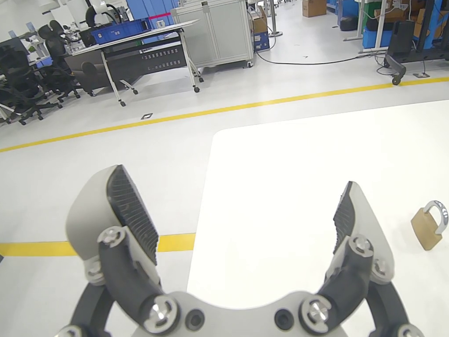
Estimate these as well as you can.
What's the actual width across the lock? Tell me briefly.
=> It measures about 0.039 m.
